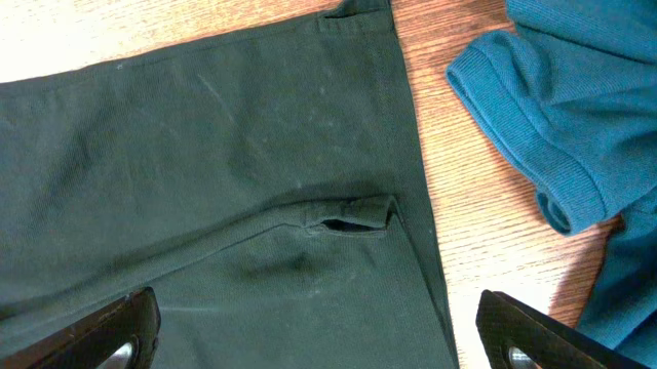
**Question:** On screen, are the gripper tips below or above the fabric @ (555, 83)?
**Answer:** Below.

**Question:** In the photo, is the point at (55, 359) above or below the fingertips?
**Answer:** Below.

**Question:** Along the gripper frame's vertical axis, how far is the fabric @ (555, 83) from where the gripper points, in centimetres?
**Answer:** Up by 4.6 centimetres.

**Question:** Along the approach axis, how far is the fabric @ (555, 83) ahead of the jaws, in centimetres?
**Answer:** Approx. 11.3 centimetres.

